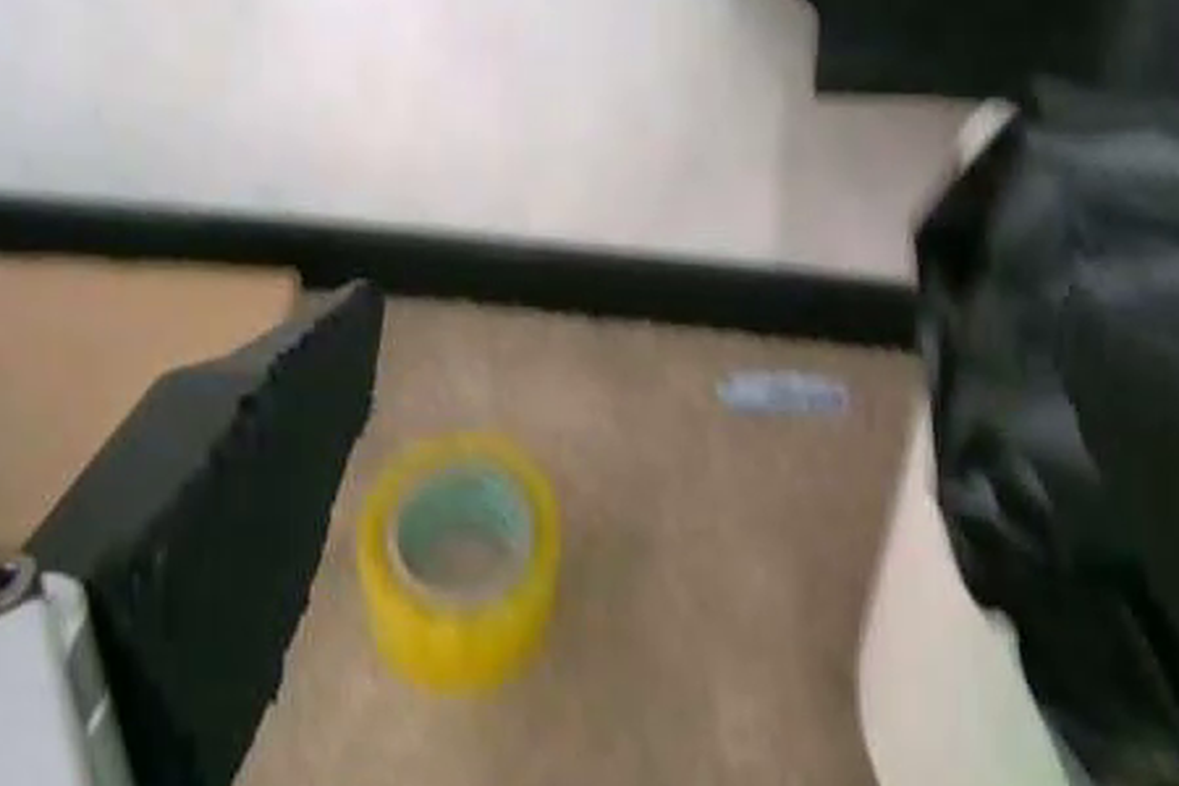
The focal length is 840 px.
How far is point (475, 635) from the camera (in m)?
0.475
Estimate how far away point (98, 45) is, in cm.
57.9
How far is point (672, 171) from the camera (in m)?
0.642
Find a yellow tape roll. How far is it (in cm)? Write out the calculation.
Position in the image: (454, 627)
Endpoints: (360, 563), (556, 563)
Apparent size = 556 − 360 = 196 px
True size ≈ 11.4 cm
Depth = focal length × true size ÷ apparent size = 840 × 11.4 ÷ 196 = 48.9 cm
